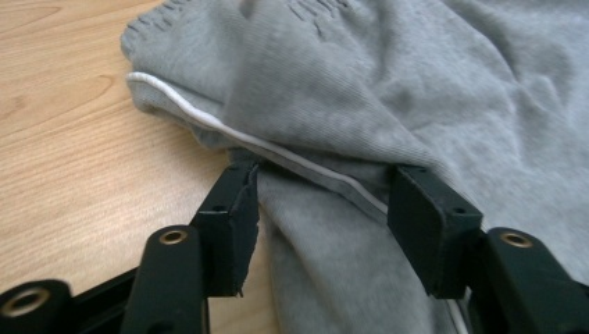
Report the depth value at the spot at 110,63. 16.2 cm
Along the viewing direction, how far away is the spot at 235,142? 11.4 cm
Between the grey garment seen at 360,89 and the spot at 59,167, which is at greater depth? The spot at 59,167
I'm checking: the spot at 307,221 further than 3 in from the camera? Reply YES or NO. YES
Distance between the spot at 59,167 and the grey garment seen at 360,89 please 13.6 cm
